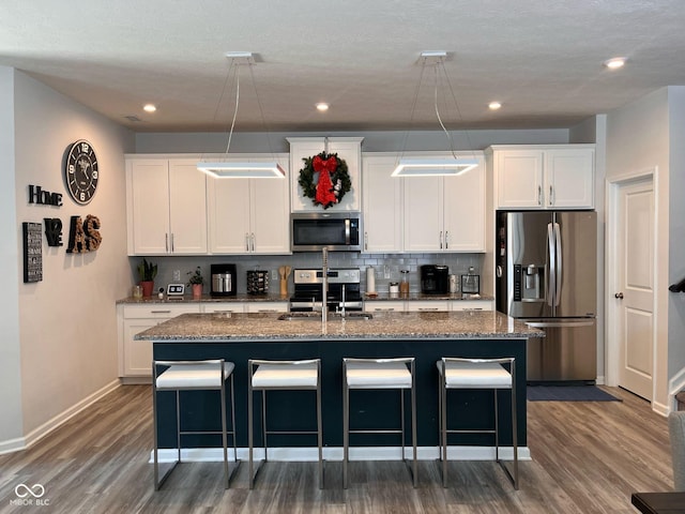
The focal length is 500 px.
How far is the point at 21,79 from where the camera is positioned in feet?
12.0

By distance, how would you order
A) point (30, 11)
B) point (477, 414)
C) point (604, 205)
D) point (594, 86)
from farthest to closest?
point (604, 205)
point (594, 86)
point (477, 414)
point (30, 11)

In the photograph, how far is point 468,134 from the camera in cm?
569

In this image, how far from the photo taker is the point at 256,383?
2.91m

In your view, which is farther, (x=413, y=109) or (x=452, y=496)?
(x=413, y=109)

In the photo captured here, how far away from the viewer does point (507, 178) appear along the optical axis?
5160mm

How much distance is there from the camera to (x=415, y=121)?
17.3 feet

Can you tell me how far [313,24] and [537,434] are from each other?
326 cm

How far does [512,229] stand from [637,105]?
5.05 ft

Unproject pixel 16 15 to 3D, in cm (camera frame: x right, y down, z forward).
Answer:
(-178, -132, 274)

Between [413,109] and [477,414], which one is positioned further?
[413,109]

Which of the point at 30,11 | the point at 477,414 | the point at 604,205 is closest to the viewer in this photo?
the point at 30,11

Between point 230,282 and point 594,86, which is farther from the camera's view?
point 230,282

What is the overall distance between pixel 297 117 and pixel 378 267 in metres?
1.89

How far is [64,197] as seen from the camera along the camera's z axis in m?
4.17

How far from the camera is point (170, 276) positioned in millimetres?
5785

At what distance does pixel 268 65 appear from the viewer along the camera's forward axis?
11.7 feet

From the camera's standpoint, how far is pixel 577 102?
15.0ft

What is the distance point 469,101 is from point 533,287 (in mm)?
1905

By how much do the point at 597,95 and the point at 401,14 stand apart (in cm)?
249

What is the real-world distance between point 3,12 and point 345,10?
1841 mm

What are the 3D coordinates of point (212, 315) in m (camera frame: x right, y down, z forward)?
(-0.99, 0.45, 3.83)

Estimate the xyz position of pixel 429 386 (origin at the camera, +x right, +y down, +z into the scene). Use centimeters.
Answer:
(58, 86, 335)
